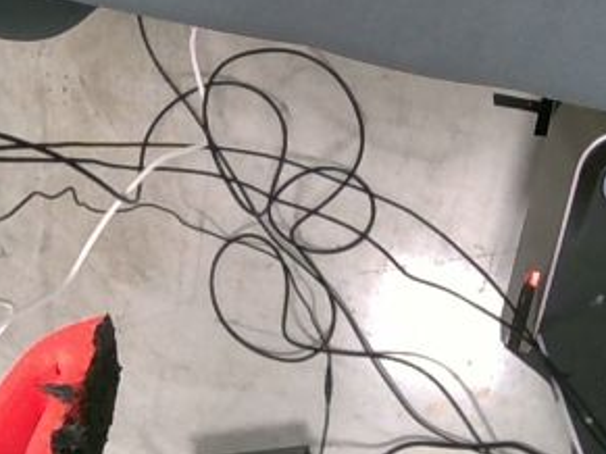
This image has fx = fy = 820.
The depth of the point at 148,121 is 127 cm.
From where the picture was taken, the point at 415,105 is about 118 cm away.
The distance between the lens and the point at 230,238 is 132 cm.
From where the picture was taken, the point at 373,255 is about 128 cm away.
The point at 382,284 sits 129 cm from the camera.
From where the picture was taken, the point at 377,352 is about 134 cm away.
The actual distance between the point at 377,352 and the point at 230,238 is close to 30 cm.
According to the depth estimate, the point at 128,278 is 139 cm from the camera.
